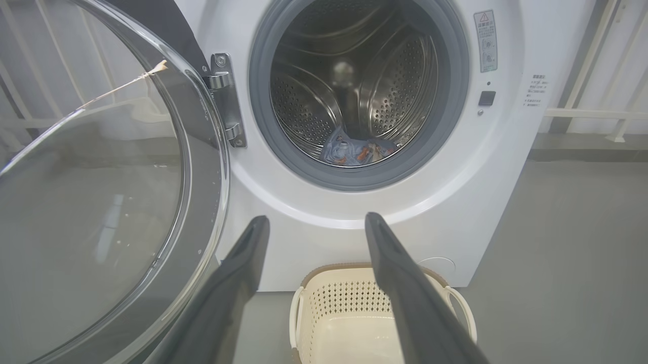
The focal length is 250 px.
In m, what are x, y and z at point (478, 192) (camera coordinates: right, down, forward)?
(0.279, -0.004, 0.453)

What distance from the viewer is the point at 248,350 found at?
0.506m

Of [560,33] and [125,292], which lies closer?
[125,292]

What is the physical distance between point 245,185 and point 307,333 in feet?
1.008

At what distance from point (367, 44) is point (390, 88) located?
0.133 metres

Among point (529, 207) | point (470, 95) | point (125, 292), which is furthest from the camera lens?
point (529, 207)

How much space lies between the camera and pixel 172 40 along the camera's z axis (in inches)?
10.10

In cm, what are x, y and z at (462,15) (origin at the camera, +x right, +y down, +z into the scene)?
(18.4, -24.5, 32.5)

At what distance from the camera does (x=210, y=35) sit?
1.083 feet

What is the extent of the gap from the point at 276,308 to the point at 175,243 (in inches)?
14.83

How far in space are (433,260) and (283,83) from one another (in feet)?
1.997

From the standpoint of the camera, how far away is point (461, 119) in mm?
401

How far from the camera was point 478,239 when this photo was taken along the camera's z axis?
51.6 centimetres

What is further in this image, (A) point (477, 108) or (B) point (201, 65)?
(A) point (477, 108)

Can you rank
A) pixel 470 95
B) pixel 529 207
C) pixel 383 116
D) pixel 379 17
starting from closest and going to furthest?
pixel 470 95 → pixel 379 17 → pixel 383 116 → pixel 529 207

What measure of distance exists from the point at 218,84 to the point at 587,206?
131.8 centimetres

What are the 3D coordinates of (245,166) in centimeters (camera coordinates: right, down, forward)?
(-14.2, -5.1, 43.5)

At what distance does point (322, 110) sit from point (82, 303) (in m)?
0.664

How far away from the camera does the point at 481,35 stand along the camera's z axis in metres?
0.337

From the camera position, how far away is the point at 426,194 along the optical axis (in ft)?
1.545

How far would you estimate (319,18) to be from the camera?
597 mm

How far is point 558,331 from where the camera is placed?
523 mm

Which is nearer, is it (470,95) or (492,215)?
(470,95)
